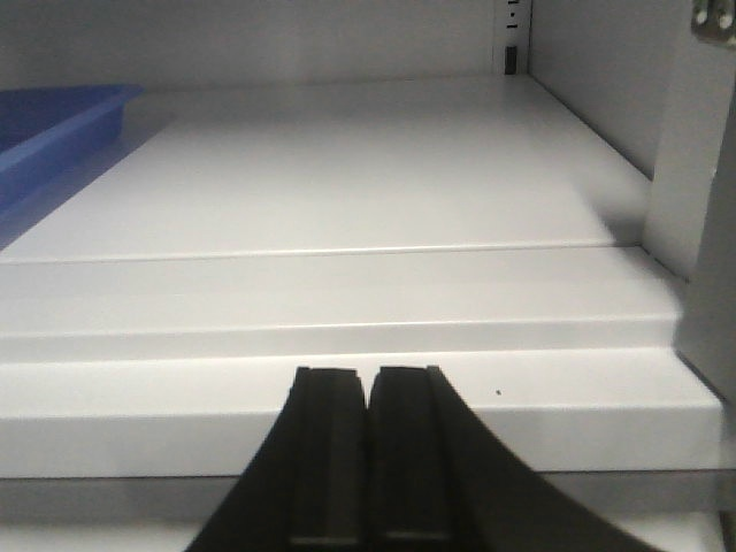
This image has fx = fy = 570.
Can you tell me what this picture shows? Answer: A dark two-fingered gripper points toward pale, stepped metal shelving, with part of a blue object at the left edge.
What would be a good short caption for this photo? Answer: Gripper facing pale metal shelving
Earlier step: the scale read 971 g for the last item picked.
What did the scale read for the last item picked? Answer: 971 g
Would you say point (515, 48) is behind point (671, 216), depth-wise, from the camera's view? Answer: Yes
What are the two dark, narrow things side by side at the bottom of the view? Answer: The gripper's fingers
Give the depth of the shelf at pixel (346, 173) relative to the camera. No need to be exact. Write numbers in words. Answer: Thirty-two centimetres
